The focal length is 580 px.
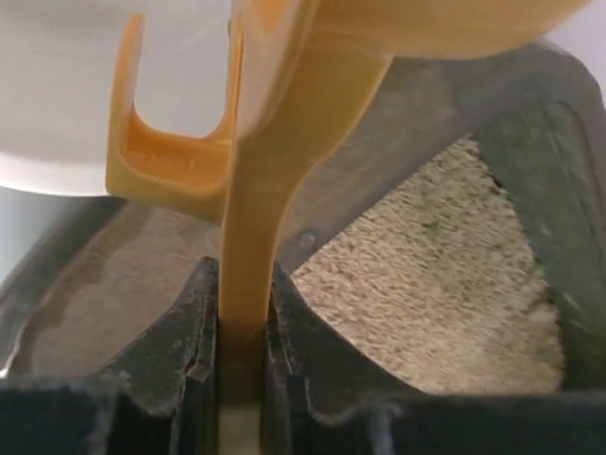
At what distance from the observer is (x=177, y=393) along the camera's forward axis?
7.3 cm

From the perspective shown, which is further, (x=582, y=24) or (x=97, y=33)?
(x=582, y=24)

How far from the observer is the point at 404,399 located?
0.038 meters

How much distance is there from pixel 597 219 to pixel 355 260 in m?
0.116

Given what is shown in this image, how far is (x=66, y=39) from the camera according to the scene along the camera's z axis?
205mm

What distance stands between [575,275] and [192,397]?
0.288m

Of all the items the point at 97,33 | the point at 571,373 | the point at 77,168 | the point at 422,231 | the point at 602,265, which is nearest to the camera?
the point at 77,168

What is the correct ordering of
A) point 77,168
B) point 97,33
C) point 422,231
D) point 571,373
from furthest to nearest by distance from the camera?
point 571,373 → point 422,231 → point 97,33 → point 77,168

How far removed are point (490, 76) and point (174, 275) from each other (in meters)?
0.109

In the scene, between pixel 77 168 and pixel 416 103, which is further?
pixel 416 103

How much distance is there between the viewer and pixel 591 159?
21.1 centimetres

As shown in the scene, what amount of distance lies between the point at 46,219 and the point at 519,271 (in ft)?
0.864

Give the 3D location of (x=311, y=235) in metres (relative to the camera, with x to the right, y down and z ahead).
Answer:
(0.002, 0.002, 0.158)

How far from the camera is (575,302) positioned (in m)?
0.347

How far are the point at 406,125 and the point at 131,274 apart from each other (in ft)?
0.298

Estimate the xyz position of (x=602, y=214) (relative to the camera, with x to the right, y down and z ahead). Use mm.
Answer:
(116, -5, 236)

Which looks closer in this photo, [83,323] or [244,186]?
[244,186]

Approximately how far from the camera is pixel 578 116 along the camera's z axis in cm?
19.4

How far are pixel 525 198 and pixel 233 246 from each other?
239 mm

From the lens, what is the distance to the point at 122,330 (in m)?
0.163

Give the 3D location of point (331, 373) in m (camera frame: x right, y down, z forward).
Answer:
(0.004, 0.021, 0.086)

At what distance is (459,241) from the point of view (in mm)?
335

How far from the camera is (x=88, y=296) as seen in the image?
0.171 m
